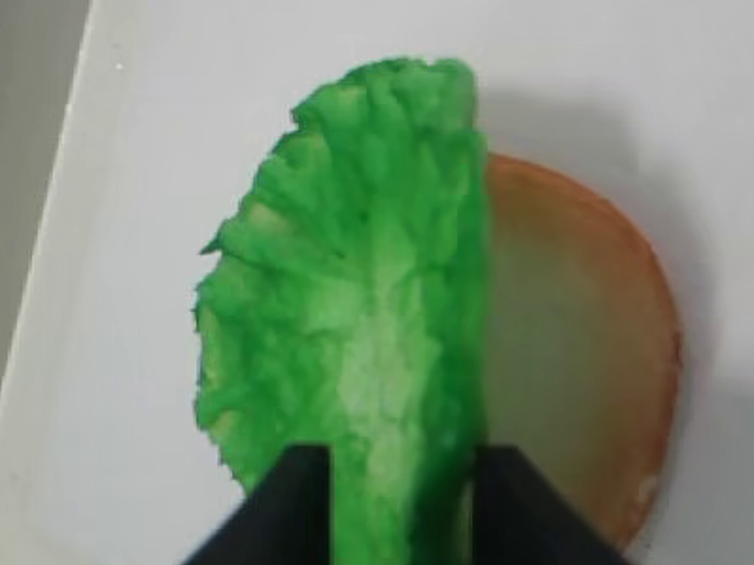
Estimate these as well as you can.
Prompt: How should I move — left/right, up/down — so the gripper aims at the lettuce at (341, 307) (inches)?
Response: Left 0.3 inches; up 0.9 inches.

Prompt: What is the depth gap between the gripper fingertips and the lettuce, along the approach direction only (inches)?
Response: ~0.6 inches.

